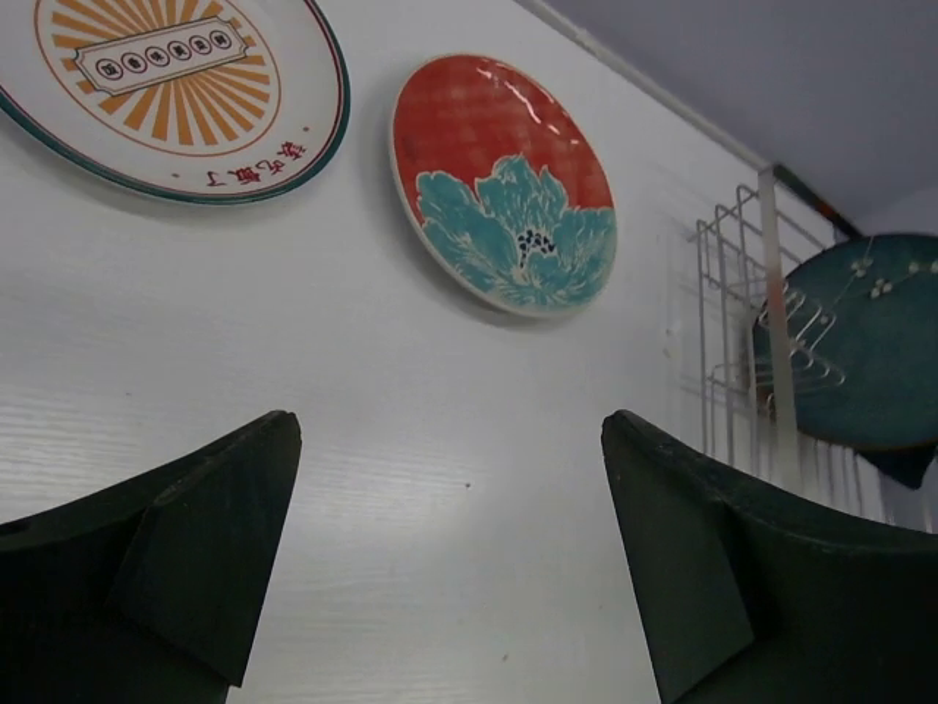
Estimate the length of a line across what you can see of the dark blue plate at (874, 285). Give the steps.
Actual span ≈ 20.2 cm
Edge pixels: (862, 239), (862, 448)
Span in the image = 448 − 239 = 209 px
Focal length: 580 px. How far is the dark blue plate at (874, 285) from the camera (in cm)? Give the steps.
Depth = focal length × actual span ÷ span in the image = 580 × 20.2 ÷ 209 = 56.1 cm
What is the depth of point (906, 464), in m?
0.54
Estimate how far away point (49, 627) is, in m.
0.06
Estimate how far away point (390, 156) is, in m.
0.37
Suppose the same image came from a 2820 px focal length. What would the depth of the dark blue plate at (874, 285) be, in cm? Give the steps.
Depth = focal length × actual span ÷ span in the image = 2820 × 20.2 ÷ 209 = 272.6 cm
